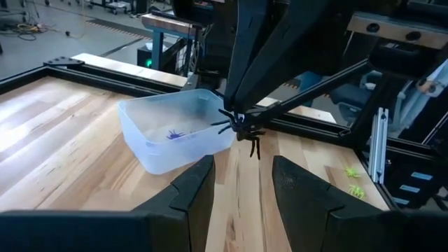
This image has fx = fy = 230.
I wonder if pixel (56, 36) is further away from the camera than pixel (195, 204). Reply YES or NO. YES
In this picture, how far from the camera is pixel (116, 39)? Roughly 3.74 metres
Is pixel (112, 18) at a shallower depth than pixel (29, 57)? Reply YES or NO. NO
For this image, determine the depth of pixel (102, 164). Roughly 0.34 metres
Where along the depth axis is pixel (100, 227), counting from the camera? Roughly 0.03 metres
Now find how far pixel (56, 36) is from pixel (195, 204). Roughly 4.30 metres
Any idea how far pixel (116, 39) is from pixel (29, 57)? Roughly 1.44 metres
